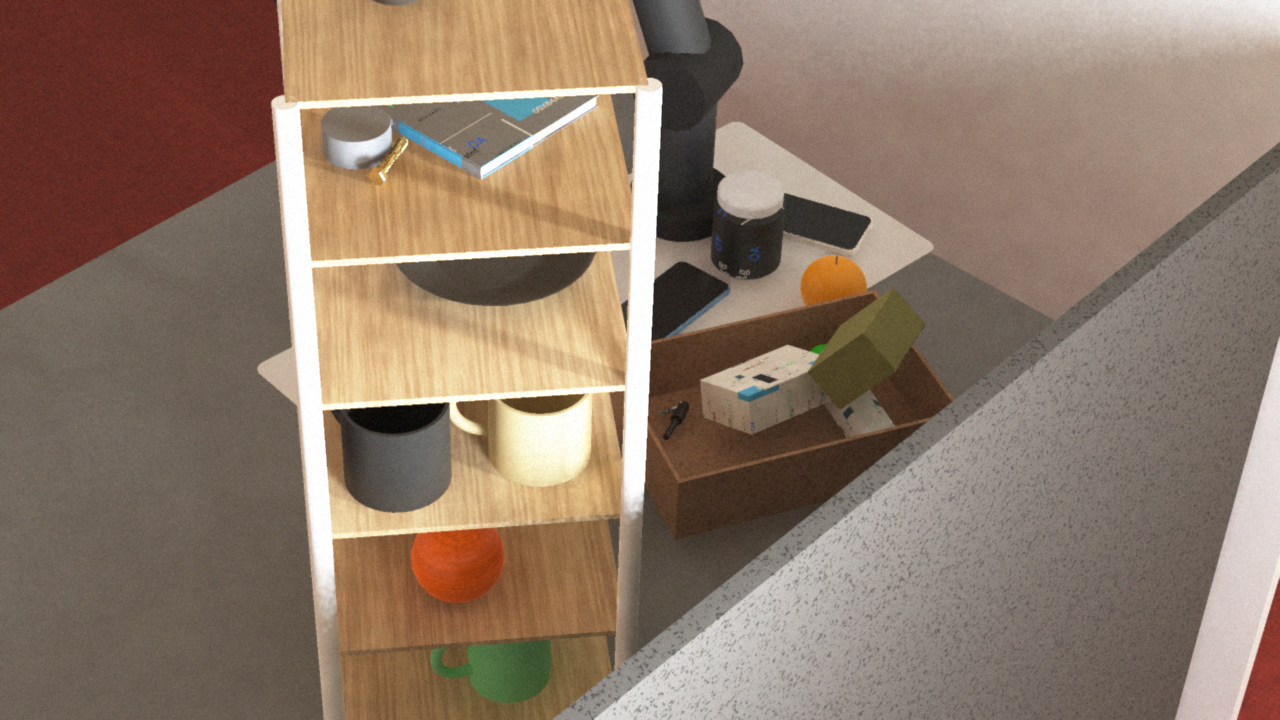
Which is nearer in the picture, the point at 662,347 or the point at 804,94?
the point at 662,347

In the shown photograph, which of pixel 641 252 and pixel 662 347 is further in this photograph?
pixel 662 347

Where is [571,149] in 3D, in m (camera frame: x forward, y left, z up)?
(1.785, 0.052, 0.160)

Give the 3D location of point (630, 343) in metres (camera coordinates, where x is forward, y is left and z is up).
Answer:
(1.753, 0.007, 0.012)

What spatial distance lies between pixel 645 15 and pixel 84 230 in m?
1.733

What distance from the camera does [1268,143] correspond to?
2454 mm

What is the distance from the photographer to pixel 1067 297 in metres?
2.760

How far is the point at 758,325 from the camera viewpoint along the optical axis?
94.15 inches

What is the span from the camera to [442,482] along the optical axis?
1878 mm

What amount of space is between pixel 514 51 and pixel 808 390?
76.7 centimetres

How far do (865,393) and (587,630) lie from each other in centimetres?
50.4

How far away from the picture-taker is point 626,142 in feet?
8.997

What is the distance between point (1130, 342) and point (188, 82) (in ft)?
8.515

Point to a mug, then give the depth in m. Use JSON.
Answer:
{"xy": [396, 458], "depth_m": 1.831}

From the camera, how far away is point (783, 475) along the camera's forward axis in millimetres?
2248

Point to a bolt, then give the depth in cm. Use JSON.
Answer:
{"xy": [387, 162], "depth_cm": 174.8}

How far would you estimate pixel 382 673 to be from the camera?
210.2cm

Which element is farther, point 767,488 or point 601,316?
point 767,488

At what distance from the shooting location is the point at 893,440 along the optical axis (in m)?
2.276
